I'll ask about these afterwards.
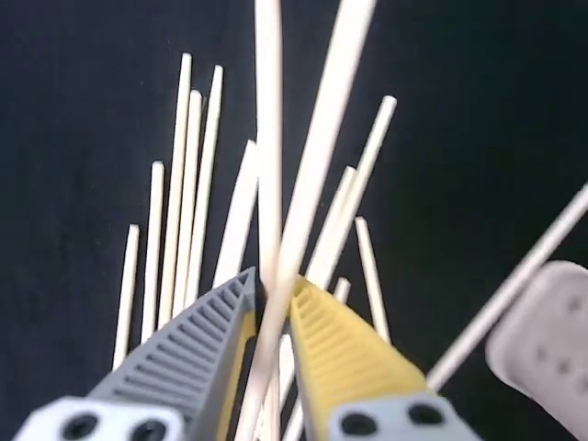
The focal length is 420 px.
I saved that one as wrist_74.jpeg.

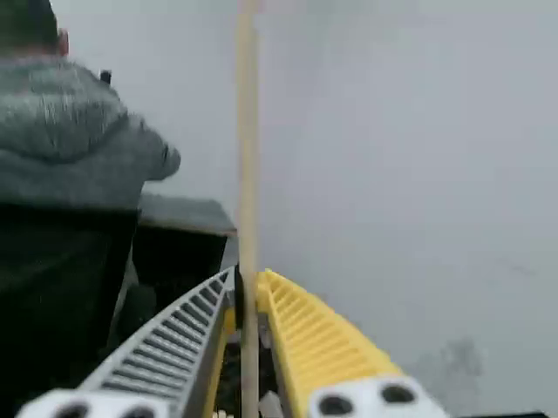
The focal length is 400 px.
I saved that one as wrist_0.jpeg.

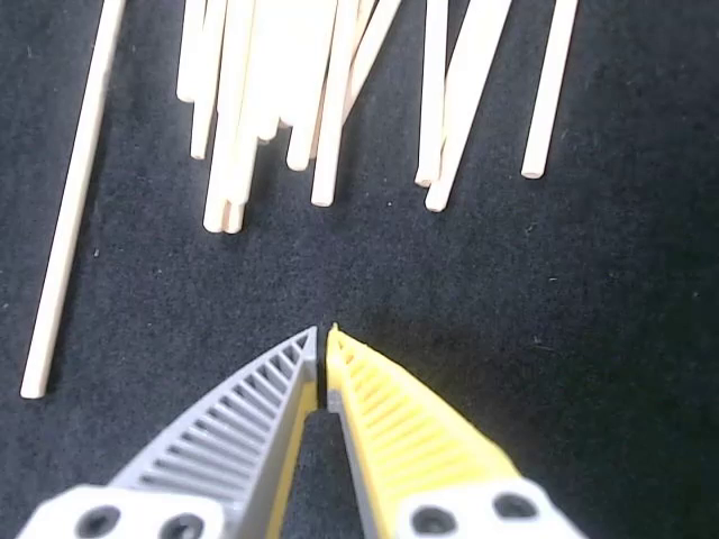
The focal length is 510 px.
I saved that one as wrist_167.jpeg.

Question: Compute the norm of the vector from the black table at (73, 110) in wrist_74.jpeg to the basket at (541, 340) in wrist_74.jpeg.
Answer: 25.7 centimeters

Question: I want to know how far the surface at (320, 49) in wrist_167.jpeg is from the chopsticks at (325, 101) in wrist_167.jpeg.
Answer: 1.5 centimeters

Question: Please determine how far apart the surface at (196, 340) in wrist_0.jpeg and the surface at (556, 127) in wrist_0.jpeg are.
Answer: 60.2 centimeters

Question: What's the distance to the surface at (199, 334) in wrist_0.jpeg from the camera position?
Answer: 9.5 centimeters

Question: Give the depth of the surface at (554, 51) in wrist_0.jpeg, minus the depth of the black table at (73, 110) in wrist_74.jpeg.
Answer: 31.6 centimeters

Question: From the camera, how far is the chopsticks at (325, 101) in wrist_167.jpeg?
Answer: 15.1 centimeters

